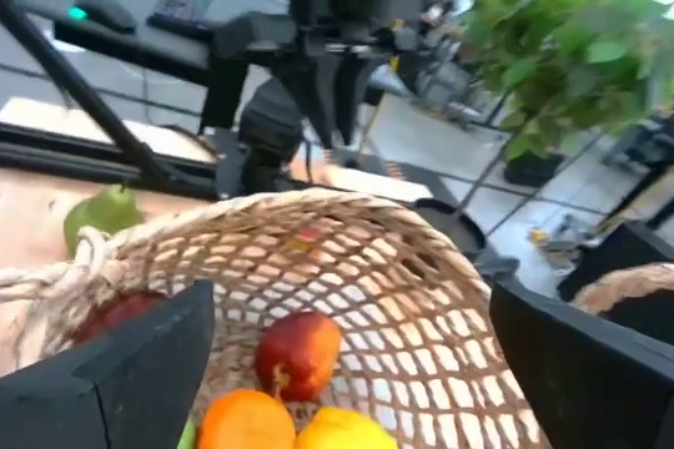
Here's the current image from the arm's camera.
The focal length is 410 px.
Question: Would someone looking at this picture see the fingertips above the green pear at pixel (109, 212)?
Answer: Nope

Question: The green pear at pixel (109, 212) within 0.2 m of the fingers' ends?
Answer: Nope

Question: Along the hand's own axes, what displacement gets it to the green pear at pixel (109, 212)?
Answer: Left 0.220 m, down 0.070 m, forward 0.279 m

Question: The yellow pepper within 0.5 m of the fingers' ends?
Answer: Yep

